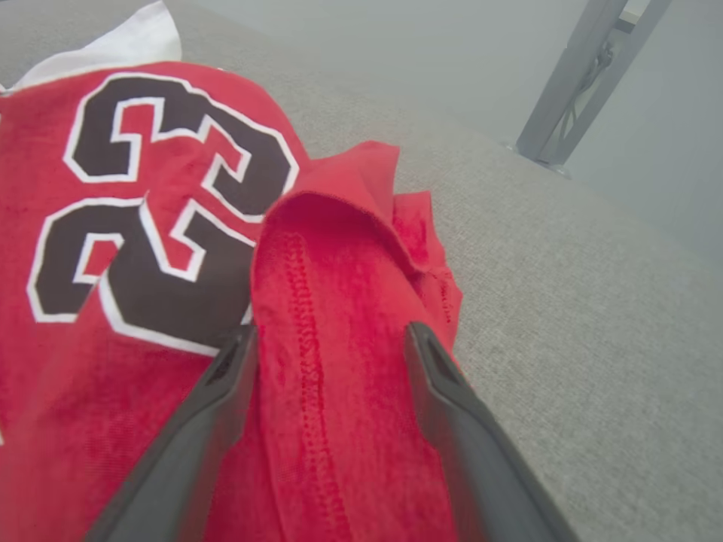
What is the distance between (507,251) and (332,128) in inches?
5.85

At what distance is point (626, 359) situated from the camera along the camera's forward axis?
161 mm

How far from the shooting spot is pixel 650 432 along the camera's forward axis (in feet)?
0.452

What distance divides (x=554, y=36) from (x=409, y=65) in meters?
0.210

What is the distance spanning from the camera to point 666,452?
0.133 m

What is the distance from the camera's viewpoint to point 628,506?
11.8 cm

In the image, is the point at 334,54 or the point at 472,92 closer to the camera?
the point at 472,92

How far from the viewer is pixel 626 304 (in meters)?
0.186

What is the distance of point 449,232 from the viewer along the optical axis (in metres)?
0.202

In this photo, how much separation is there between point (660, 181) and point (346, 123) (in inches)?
16.79

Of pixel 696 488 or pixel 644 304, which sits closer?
pixel 696 488

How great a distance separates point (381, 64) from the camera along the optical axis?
641 mm

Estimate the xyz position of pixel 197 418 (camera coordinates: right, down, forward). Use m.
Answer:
(-0.033, 0.029, 0.069)

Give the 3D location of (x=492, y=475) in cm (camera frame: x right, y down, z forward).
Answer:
(2.2, 3.5, 6.3)

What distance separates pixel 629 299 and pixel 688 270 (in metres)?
0.063

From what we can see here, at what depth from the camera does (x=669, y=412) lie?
146 mm

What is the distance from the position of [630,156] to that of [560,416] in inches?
18.94

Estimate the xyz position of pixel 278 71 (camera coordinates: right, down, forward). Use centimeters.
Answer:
(-7.5, -17.8, 33.8)

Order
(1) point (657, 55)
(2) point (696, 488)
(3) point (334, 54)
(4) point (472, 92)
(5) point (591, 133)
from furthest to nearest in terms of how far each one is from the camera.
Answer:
(3) point (334, 54) > (4) point (472, 92) > (5) point (591, 133) > (1) point (657, 55) > (2) point (696, 488)

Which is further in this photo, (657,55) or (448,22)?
(448,22)

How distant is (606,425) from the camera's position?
0.137m

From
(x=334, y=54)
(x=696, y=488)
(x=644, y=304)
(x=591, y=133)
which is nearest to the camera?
(x=696, y=488)

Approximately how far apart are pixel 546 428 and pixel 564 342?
44 millimetres
